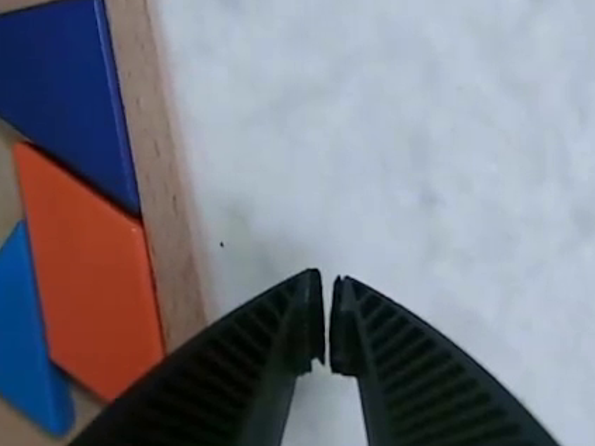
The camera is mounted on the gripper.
**How far does the camera sit from pixel (463, 123), in cm? A rough figure will do. Spell it out.**
Fourteen centimetres

**which is nearer, pixel (193, 386) or pixel (297, 149)**
Pixel (193, 386)

**Estimate the distance between the camera and pixel (322, 118). Measure in cm. A rough figure will do. Spell it out.**
Fourteen centimetres

**What is the true 3D distance from pixel (433, 213) to pixel (239, 441), in cm? A rough figure will do. Spell it out.**
Seven centimetres

**Is pixel (433, 213) nearer the camera than pixel (239, 441), or is it the reverse?**
Pixel (239, 441)

**Pixel (560, 89) — depth, in cm? A rough figure will do. Spell it out.**
Fourteen centimetres

